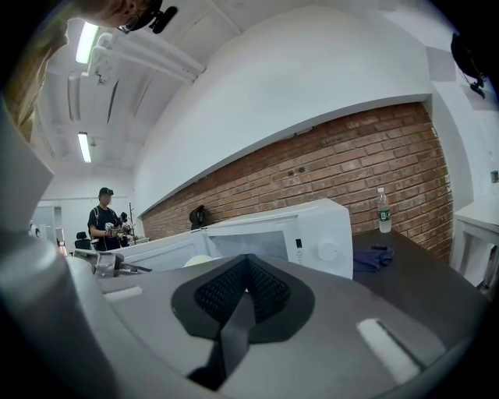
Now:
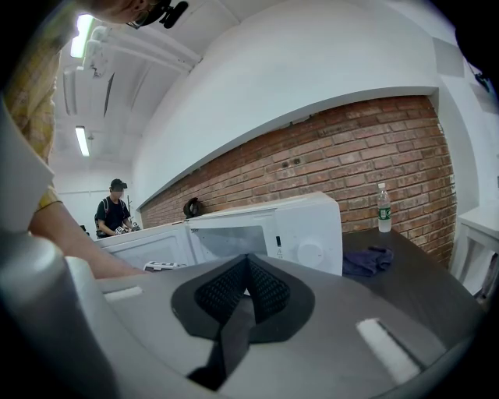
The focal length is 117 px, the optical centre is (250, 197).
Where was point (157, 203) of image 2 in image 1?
[160, 211]
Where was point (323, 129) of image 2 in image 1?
[325, 139]
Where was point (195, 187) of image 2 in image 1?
[201, 195]
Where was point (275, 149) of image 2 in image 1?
[281, 158]
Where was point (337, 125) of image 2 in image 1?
[339, 135]
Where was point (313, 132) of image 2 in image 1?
[316, 142]
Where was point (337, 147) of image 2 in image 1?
[339, 156]
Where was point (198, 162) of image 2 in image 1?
[205, 171]
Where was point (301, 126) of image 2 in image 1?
[304, 137]
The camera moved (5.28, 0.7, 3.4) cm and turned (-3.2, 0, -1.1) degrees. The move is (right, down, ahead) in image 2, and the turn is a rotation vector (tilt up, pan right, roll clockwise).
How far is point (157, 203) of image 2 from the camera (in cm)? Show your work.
Same point in image 1: (160, 211)
Lens distortion: too large to triangulate
Depth ≈ 193.5 cm
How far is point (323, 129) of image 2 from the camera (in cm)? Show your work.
Same point in image 1: (325, 139)
Lens distortion: too large to triangulate
Depth ≈ 55.3 cm
